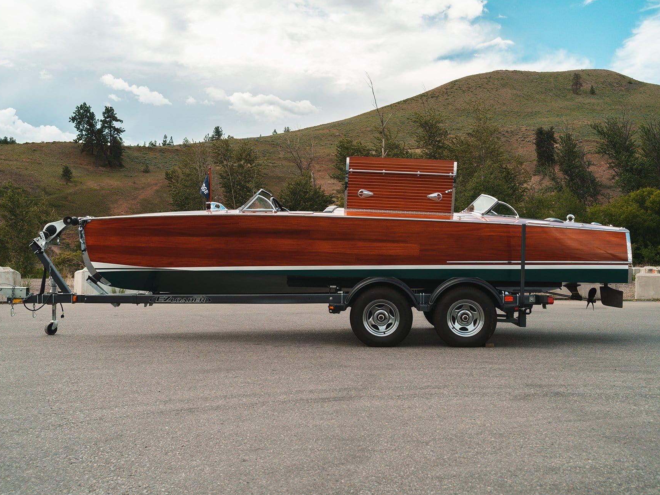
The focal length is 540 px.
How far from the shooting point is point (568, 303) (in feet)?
49.7

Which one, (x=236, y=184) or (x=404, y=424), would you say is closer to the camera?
(x=404, y=424)

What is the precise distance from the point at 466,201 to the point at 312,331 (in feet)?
88.7

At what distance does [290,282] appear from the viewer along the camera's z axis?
7848 millimetres

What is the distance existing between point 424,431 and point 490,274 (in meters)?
4.05

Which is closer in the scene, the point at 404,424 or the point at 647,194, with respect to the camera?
the point at 404,424

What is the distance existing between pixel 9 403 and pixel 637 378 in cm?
620

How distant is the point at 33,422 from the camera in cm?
438

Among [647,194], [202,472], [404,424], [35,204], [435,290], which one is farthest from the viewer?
[35,204]

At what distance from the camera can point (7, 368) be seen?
6.28 m

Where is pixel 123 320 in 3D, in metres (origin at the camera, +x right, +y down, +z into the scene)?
(-3.99, 1.41, 10.61)

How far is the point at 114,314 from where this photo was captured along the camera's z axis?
38.5 feet

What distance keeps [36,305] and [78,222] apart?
692cm

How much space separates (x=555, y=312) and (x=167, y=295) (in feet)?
28.5

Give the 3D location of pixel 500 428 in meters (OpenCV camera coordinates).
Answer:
(1.30, 1.38, 4.12)

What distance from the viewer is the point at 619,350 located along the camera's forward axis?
7.38m

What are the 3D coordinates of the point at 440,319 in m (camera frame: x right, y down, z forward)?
(1.52, 0.98, 7.43)

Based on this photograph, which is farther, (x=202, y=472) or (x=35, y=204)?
(x=35, y=204)

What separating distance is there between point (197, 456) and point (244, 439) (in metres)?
0.40

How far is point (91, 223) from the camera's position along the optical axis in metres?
7.83

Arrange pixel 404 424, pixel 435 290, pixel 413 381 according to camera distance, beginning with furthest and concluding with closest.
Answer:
pixel 435 290
pixel 413 381
pixel 404 424

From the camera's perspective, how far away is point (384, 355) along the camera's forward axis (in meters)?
6.91

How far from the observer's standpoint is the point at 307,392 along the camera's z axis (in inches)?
203
